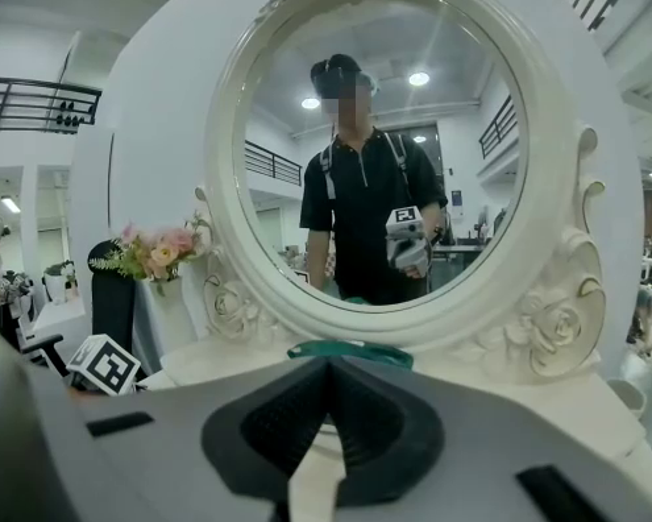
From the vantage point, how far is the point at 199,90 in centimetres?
33.7

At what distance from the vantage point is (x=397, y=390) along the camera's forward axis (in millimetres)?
67

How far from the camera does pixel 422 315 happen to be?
8.63 inches

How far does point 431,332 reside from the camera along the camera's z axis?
209 millimetres

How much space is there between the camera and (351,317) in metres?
0.264

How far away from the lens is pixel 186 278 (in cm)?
44.1

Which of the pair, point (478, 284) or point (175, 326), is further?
point (175, 326)

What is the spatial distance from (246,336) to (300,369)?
31.7 centimetres

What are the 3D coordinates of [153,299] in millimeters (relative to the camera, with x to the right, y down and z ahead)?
(-370, 85, 344)

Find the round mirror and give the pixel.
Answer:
(360, 160)

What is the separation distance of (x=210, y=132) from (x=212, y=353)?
436mm

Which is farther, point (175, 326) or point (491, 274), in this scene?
point (175, 326)

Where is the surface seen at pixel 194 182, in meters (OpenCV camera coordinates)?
(-0.286, -0.170, 0.367)

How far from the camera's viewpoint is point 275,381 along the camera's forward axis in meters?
0.075

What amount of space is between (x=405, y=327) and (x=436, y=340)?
1.61 inches

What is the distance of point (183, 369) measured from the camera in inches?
11.45

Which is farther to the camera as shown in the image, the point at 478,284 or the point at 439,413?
the point at 478,284

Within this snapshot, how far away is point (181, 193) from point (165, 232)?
0.522ft
